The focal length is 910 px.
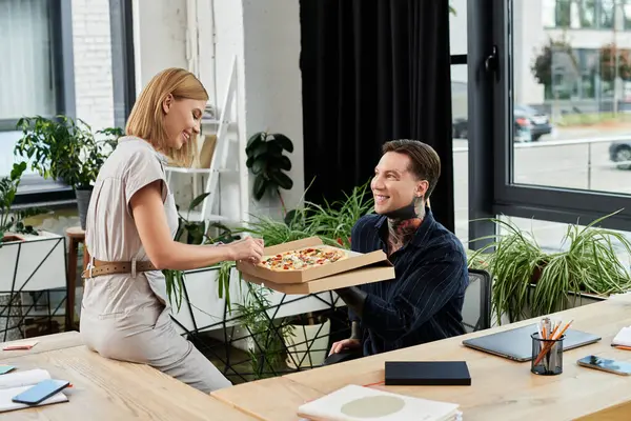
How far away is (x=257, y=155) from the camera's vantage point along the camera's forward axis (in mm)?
5363

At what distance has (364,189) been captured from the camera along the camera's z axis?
4.99m

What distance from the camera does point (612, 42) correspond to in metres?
4.05

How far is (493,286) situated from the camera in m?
3.73

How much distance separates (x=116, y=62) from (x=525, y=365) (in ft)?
14.0

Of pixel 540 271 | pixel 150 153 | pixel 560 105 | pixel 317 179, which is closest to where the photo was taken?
pixel 150 153

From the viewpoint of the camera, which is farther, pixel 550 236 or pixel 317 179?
pixel 317 179

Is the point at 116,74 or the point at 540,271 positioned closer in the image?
the point at 540,271

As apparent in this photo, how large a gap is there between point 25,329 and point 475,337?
3557 mm

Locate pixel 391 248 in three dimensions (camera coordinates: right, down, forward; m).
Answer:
(0.25, 0.13, 3.02)

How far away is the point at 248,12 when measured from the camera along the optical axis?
17.8 ft

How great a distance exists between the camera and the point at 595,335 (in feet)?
8.50

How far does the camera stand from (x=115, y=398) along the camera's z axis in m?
2.16

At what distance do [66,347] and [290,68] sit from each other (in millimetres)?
3195

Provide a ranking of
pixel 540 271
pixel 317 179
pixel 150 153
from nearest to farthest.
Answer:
pixel 150 153 < pixel 540 271 < pixel 317 179

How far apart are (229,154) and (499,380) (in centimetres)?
364

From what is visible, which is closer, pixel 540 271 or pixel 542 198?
pixel 540 271

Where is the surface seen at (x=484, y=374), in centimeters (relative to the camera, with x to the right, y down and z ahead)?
(42, 40, 225)

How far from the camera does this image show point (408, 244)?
2936mm

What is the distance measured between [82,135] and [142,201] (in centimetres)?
332

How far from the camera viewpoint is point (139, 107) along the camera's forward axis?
255 centimetres

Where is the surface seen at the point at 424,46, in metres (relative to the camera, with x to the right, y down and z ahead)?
(0.54, -0.81, 4.53)

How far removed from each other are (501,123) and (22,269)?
256 centimetres
